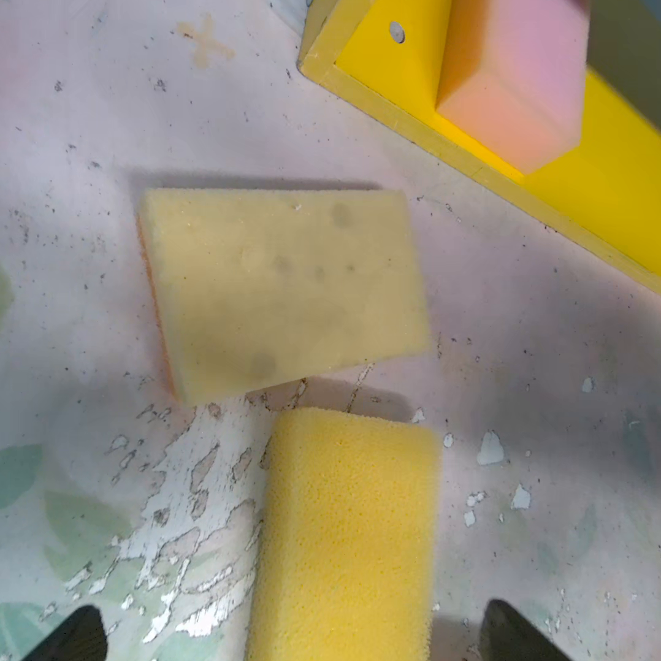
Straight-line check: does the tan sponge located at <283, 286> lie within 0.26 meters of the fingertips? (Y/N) Y
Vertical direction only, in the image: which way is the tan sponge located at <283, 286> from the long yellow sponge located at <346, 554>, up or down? up
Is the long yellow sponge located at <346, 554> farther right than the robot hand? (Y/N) Y
